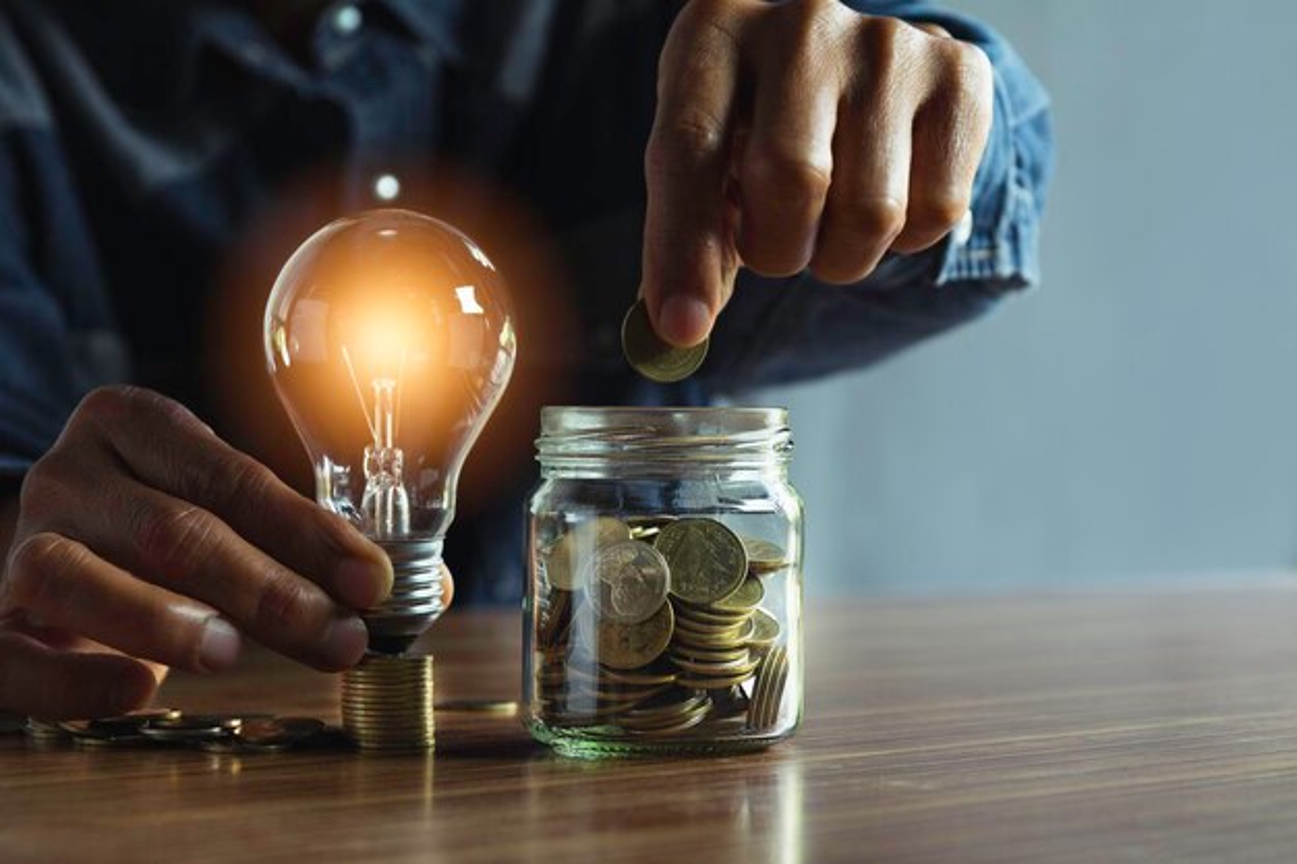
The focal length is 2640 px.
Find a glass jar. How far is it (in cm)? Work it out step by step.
Location: (664, 583)
Endpoints: (655, 749), (672, 409)
Size in pixels = sqrt((672 - 655)**2 + (749 - 409)**2) = 340 px
Real size ~ 8.2 cm
Depth = focal length * real size / size in pixels = 2640 * 8.2 / 340 = 63.7 cm
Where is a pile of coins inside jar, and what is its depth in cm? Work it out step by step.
Location: (659, 628)
Endpoints: (535, 618), (782, 639)
Size in pixels = sqrt((782 - 535)**2 + (639 - 618)**2) = 248 px
Real size ~ 5.8 cm
Depth = focal length * real size / size in pixels = 2640 * 5.8 / 248 = 61.7 cm
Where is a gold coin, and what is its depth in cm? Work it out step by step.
Location: (657, 349)
Endpoints: (622, 324), (693, 373)
Size in pixels = sqrt((693 - 622)**2 + (373 - 324)**2) = 86 px
Real size ~ 2.2 cm
Depth = focal length * real size / size in pixels = 2640 * 2.2 / 86 = 67.5 cm
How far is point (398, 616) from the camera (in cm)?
64.0
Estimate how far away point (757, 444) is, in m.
0.642
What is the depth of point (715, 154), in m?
0.660
